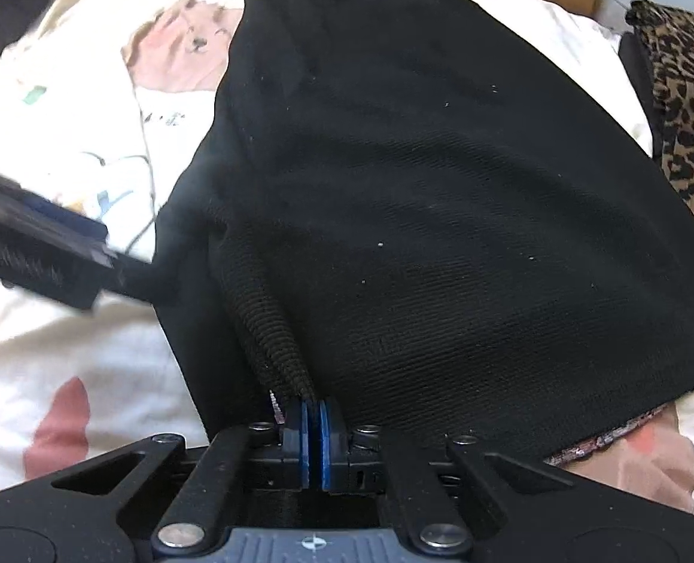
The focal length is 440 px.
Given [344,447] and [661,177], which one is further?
[661,177]

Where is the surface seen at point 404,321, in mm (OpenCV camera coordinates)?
(30, 20, 225)

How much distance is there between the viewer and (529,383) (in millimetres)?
210

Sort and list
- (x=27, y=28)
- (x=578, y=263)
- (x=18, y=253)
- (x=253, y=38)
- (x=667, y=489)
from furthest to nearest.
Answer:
(x=27, y=28)
(x=253, y=38)
(x=578, y=263)
(x=667, y=489)
(x=18, y=253)

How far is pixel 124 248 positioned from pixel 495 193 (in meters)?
0.239

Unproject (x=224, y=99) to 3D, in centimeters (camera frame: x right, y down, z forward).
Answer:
(-9.5, -14.7, 32.3)

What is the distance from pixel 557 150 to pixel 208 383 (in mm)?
273

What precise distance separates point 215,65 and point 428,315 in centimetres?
31.3

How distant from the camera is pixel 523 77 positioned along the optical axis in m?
0.322

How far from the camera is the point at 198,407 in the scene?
20.1cm

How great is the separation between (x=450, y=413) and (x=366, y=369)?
0.047m

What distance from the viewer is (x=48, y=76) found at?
38.8 centimetres

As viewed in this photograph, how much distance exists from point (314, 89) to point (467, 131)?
120 mm

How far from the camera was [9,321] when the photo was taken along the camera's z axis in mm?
234

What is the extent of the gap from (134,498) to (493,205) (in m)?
0.251

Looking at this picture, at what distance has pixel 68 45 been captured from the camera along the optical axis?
1.377ft

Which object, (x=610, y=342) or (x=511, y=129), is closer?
(x=610, y=342)

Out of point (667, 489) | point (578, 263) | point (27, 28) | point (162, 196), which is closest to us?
point (667, 489)

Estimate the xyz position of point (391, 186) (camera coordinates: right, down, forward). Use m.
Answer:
(0.028, -0.059, 0.272)

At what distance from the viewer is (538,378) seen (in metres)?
0.211

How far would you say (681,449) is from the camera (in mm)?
189

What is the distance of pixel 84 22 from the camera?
1.468 feet
